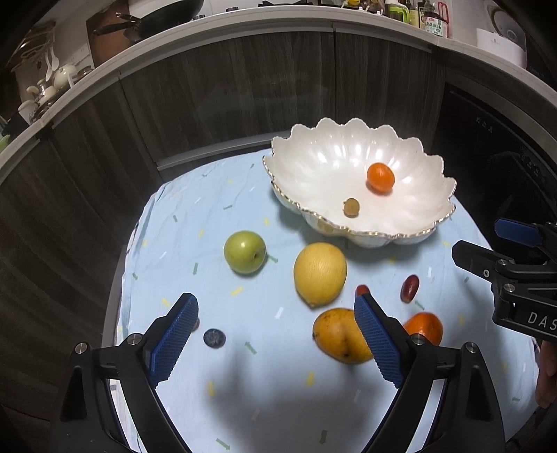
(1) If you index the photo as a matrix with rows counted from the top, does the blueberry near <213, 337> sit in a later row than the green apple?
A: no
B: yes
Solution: B
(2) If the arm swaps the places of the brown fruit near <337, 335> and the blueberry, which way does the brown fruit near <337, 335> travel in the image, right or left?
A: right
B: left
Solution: B
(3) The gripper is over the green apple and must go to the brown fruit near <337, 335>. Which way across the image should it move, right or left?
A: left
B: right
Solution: B
